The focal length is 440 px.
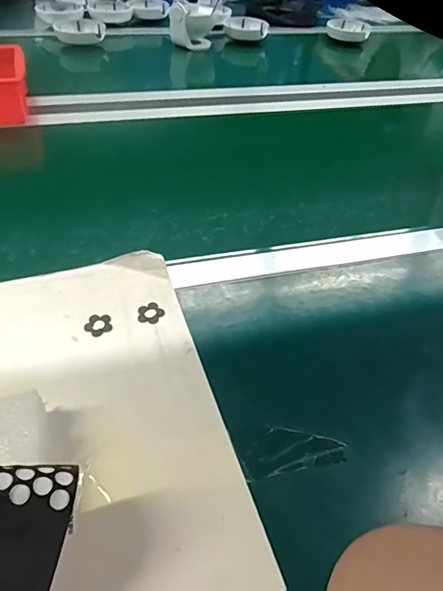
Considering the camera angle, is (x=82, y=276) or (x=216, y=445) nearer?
(x=216, y=445)

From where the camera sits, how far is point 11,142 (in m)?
0.740

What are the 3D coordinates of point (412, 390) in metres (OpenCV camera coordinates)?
(0.180, 0.089, 0.415)

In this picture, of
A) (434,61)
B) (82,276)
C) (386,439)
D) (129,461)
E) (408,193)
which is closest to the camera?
(129,461)

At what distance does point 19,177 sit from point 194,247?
16.21 inches

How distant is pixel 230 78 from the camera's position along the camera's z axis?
112.9 centimetres

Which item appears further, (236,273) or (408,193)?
(408,193)

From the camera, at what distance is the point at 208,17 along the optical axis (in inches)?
41.11

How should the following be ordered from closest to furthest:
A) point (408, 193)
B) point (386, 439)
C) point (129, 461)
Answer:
point (129, 461) → point (386, 439) → point (408, 193)

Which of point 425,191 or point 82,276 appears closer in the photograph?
point 82,276

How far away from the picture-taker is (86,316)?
1.440 feet

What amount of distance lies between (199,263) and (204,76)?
80.0 centimetres

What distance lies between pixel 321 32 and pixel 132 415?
126.0 centimetres

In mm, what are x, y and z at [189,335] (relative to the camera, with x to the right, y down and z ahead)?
(-31, 39, 427)

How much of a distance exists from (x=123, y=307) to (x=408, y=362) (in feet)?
0.951

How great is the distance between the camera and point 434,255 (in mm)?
544

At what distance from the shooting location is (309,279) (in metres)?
0.508

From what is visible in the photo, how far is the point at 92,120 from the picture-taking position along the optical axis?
77.0 cm

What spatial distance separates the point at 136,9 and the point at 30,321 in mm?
1086

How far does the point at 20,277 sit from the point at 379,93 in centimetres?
82.3

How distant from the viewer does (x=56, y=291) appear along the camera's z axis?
0.461 m

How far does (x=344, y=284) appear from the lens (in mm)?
506

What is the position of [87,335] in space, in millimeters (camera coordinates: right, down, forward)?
(-129, 38, 424)
